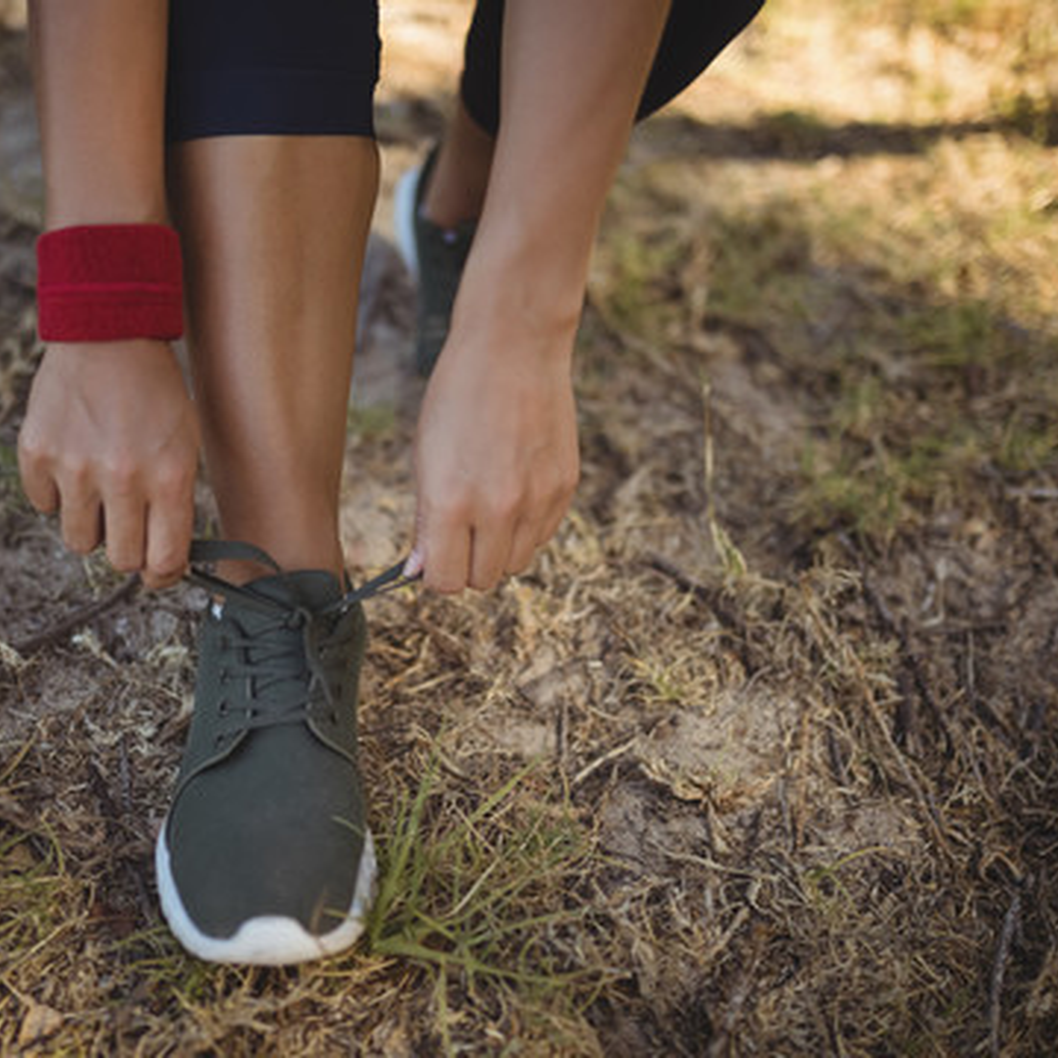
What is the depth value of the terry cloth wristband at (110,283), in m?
~0.48 meters
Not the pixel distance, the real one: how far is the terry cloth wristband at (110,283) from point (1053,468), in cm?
~67 centimeters
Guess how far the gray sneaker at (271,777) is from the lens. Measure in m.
~0.53 meters
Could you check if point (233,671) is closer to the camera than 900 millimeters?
Yes
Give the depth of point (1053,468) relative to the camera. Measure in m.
~0.77 meters
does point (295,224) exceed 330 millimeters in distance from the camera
Yes
